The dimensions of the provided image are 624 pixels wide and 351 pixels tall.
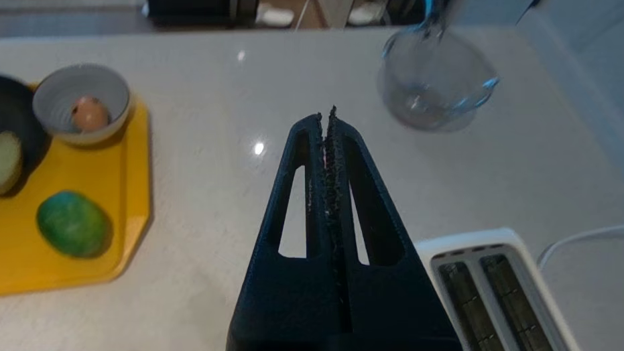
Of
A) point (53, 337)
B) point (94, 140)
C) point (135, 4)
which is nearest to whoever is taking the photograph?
point (53, 337)

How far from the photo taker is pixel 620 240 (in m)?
0.635

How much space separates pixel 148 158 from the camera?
1.778 ft

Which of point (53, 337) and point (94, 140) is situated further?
point (94, 140)

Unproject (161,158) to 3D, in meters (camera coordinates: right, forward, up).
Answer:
(-0.201, 0.561, 0.023)

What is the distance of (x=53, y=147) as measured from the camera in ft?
1.784

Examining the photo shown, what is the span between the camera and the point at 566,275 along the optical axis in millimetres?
589

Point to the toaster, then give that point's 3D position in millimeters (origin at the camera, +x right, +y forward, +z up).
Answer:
(503, 306), at (170, 408, -117)

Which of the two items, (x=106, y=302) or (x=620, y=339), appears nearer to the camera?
(x=106, y=302)

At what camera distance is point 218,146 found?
23.21 inches

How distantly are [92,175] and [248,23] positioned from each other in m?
1.661

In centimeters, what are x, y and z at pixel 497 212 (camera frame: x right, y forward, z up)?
(25.5, 62.5, -4.9)

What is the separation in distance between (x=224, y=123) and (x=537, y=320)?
43.6 centimetres

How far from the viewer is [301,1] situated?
2213 mm

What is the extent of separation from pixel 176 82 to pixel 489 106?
0.512m

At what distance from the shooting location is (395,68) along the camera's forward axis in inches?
25.74

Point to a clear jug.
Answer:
(432,77)

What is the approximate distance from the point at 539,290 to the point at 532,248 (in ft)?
0.655

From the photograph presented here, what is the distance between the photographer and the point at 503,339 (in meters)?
0.393
